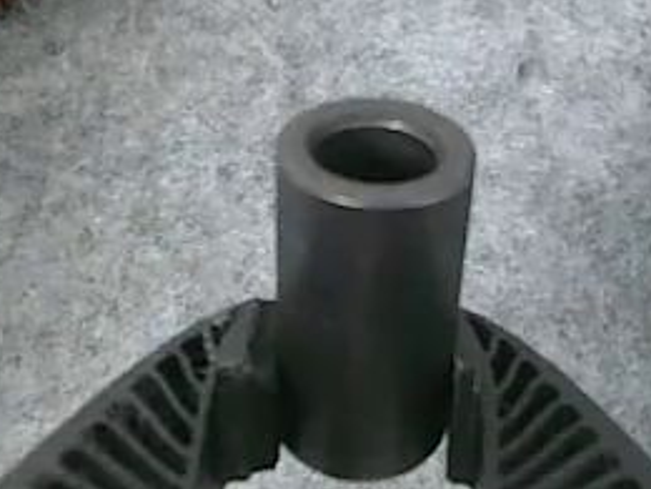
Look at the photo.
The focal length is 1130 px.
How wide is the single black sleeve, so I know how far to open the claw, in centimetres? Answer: 1.9
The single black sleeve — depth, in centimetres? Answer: 10.9
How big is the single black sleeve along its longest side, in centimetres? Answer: 4.1
